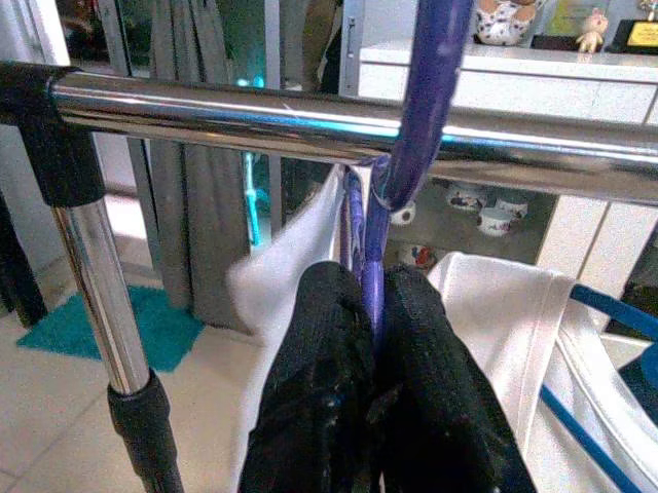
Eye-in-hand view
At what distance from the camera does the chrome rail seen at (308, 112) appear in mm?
141
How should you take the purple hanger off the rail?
Grip it firmly below the hook, lift until the hook clears the rail, then move it away slowly.
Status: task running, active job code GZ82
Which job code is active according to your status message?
GZ82
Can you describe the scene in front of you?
I'm looking at a shiny metal clothes rack with black joints, standing indoors on a tiled floor. Purple and blue hangers and some white fabric are near the rail, and two dark gripper fingers reach in from the bottom. Behind the rack are grey curtains, a teal mat and a white cabinet with cups inside and small ornaments on top.
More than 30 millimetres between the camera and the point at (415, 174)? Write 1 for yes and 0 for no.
1
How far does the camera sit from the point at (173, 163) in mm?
989
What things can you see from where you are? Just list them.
Metal rack, purple hanger, blue hanger, white fabric, grey curtains, teal mat, white cabinet, cups, ornaments
